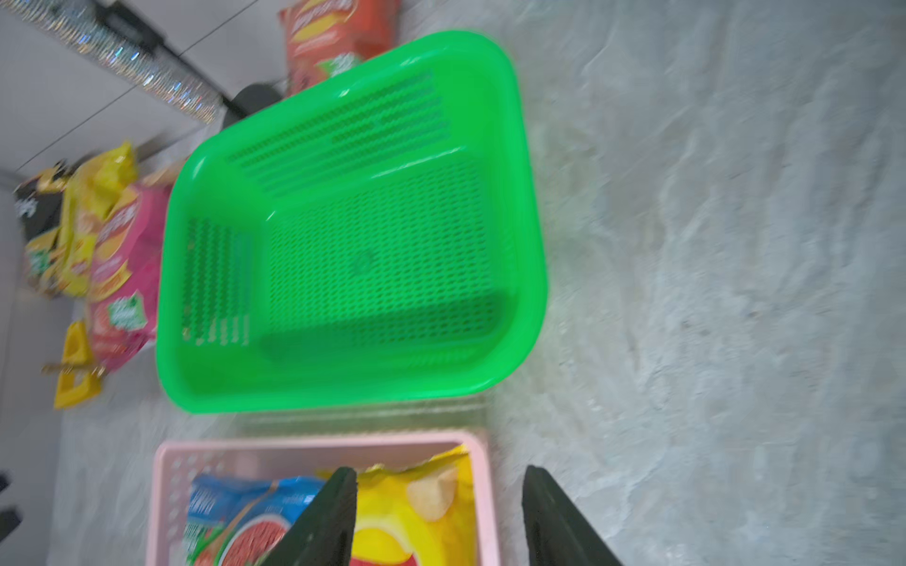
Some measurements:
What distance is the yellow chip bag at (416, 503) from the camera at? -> 25.4 cm
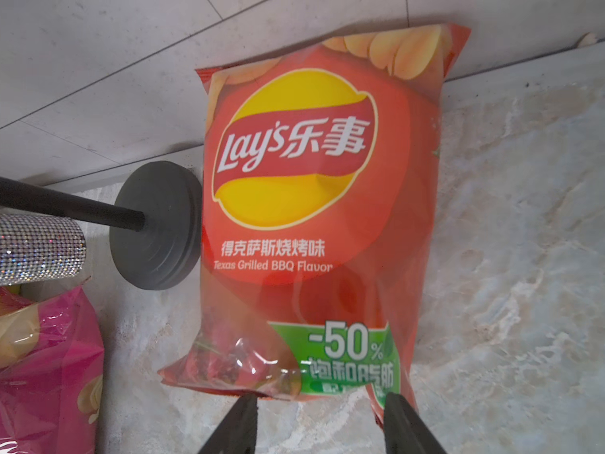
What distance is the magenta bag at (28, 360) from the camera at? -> 21.2 cm
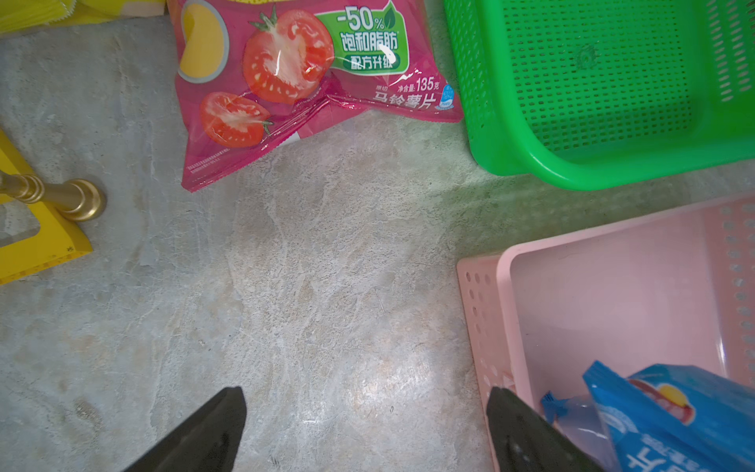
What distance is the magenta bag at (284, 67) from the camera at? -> 15.2 cm
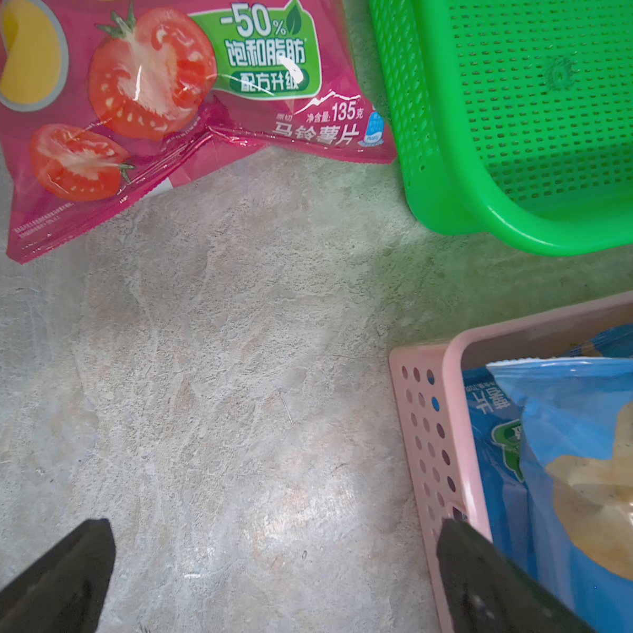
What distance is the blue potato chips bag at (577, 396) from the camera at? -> 16.3 cm
